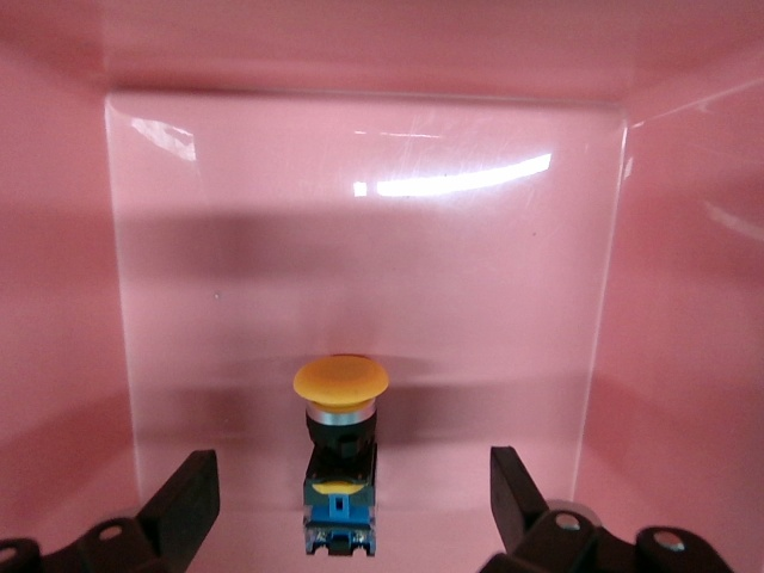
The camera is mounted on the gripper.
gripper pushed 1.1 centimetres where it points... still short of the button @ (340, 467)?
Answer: yep
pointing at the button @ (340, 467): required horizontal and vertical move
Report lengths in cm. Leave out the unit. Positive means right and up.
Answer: (-0.7, -1.6)
